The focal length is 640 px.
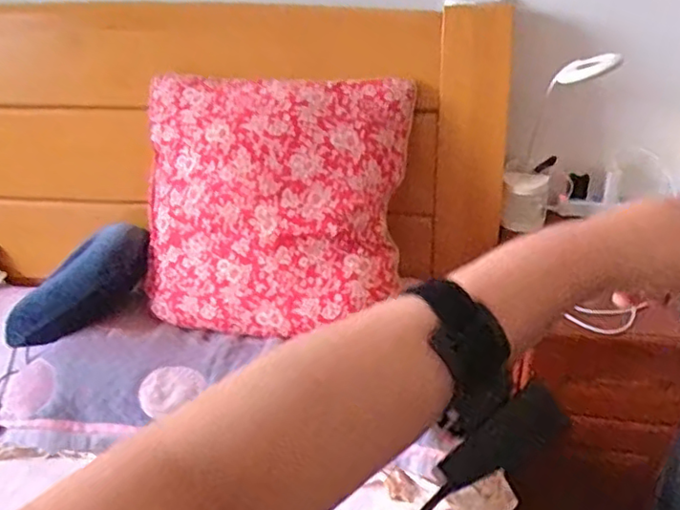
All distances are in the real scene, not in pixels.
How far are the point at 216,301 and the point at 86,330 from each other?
246mm

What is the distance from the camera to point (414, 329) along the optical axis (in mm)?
291

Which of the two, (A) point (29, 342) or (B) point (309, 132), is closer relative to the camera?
(B) point (309, 132)

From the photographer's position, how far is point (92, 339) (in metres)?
1.063

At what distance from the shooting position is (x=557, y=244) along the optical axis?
1.106 ft

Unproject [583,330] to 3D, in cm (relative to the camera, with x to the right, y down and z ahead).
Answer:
(34.3, 10.7, 89.7)

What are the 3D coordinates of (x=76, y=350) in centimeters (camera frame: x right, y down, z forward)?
(-43.6, 15.7, 105.3)

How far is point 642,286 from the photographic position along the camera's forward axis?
36.1cm

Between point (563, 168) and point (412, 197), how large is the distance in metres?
0.305

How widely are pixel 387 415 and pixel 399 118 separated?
2.648ft

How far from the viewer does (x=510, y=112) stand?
1118mm

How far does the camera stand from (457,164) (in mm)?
1118

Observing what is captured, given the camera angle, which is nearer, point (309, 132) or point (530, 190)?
point (309, 132)

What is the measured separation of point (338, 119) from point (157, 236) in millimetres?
377

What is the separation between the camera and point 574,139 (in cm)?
117.9

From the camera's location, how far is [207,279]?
1052mm

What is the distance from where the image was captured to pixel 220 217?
101.8cm

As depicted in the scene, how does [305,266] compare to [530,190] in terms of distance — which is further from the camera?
[530,190]

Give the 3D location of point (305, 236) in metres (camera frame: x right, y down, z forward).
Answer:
(-0.055, -0.029, 0.994)

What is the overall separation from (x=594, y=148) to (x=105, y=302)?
949mm

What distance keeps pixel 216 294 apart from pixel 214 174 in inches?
7.78
